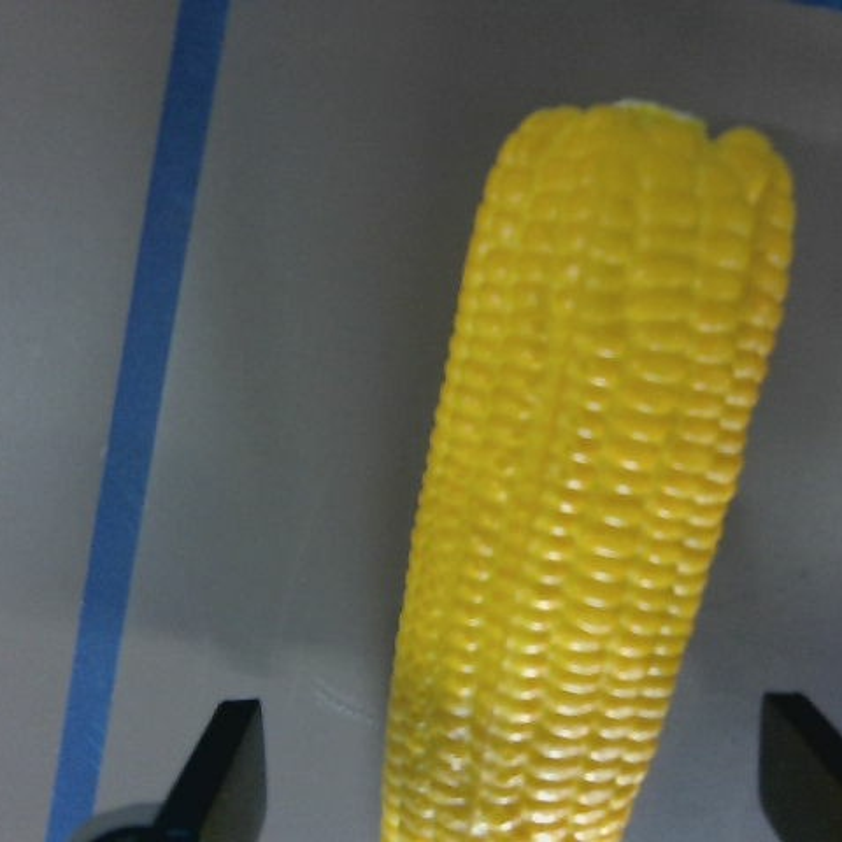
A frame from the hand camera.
Which side of the fingers is the corn at (x=621, y=307) on, and how far over in cm?
1.3 centimetres right
camera to the corn at (x=621, y=307) distance pls
Give it in cm.
11.4 centimetres
